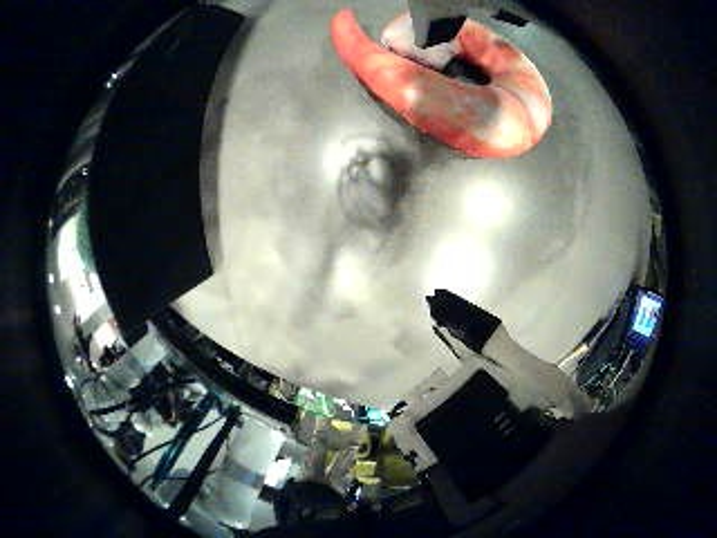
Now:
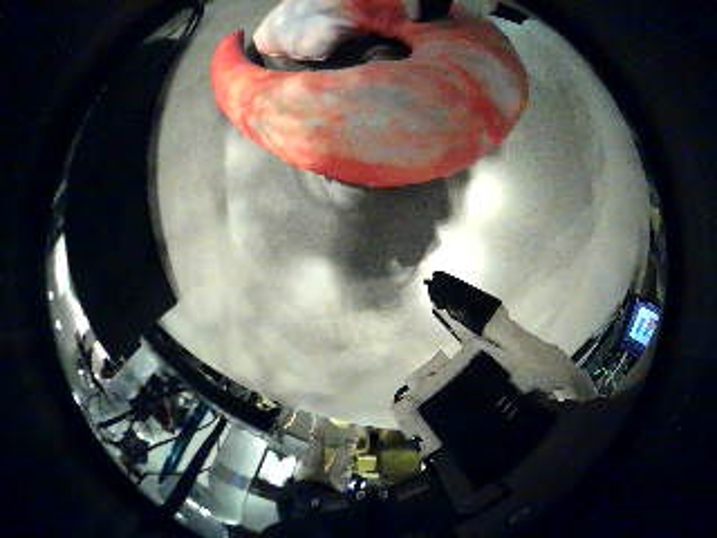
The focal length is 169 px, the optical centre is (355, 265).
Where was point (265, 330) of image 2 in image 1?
[335, 293]
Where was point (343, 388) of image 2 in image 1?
[398, 359]
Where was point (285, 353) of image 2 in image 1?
[349, 319]
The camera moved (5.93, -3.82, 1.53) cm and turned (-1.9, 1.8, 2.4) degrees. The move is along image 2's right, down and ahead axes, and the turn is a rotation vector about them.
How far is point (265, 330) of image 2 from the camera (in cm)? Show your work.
In image 1: (335, 293)
Lens distortion: too large to triangulate
Depth by eye ≈ 13.7 cm
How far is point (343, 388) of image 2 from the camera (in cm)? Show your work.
In image 1: (398, 359)
Lens distortion: too large to triangulate
Depth by eye ≈ 16.1 cm
